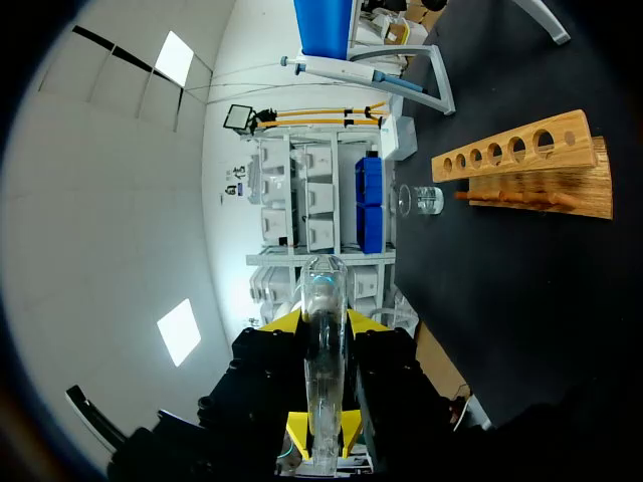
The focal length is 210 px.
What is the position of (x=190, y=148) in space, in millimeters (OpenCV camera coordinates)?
(-1632, -1042, 2017)

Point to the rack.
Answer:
(522, 166)

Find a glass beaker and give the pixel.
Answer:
[422, 199]

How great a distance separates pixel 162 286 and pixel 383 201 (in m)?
2.288

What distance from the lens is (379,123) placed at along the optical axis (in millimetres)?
1543

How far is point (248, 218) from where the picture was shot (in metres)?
2.419

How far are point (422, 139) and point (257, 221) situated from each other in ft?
7.335

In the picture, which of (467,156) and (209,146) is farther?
(209,146)

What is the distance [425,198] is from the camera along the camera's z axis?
1.259 ft

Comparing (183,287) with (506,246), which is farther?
(183,287)

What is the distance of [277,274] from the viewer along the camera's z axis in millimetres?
2125

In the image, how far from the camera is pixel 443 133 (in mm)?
345

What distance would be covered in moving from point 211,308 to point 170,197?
63.20 inches

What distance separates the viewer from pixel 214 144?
2.266 metres

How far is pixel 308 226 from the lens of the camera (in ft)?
5.978

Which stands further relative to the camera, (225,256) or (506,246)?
(225,256)

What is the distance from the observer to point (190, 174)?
6.875 feet

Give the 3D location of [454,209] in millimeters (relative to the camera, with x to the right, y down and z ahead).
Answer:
(242, -47, 345)

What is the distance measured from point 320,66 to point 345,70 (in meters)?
0.037
